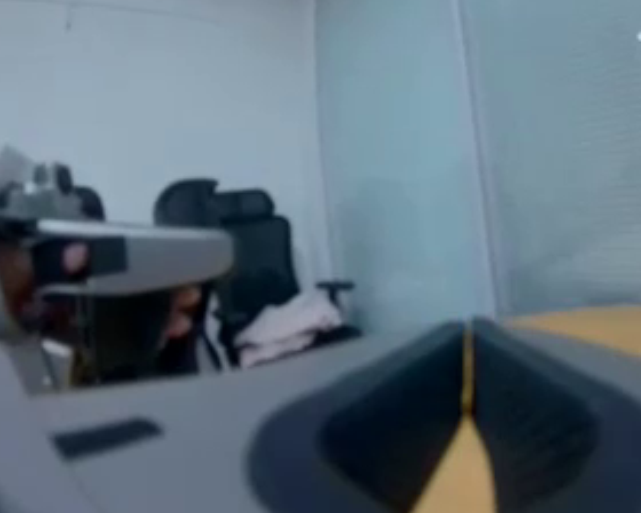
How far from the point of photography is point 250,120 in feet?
6.36

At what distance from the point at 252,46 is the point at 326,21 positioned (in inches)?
18.96

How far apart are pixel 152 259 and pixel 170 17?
7.125 feet

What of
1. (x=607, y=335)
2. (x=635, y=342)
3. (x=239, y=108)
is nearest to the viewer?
(x=635, y=342)

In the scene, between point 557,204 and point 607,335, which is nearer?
point 607,335

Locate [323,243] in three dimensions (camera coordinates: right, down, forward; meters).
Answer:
(0.018, -0.070, 2.076)

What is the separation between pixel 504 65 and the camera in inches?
30.84

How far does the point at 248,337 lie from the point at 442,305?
890 mm

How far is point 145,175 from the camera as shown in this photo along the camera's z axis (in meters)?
1.80

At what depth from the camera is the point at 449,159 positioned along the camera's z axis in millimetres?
1078

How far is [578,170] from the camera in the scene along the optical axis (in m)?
0.67

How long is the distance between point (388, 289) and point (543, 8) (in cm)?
130.4

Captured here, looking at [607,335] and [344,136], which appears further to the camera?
[344,136]

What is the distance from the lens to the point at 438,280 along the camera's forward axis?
1.28m

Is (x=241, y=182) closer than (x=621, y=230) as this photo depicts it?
No

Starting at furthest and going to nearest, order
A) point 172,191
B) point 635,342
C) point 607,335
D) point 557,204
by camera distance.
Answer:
1. point 172,191
2. point 557,204
3. point 607,335
4. point 635,342

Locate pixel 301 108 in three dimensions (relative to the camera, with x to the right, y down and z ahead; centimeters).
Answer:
(-15.6, -86.5, 202.7)

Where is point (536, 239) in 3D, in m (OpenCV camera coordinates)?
(0.585, -0.022, 0.837)

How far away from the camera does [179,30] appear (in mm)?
1758

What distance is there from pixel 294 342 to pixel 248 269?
45.1cm

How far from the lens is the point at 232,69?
6.166ft

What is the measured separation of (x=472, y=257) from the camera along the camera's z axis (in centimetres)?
108.9

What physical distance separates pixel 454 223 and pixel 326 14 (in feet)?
4.65
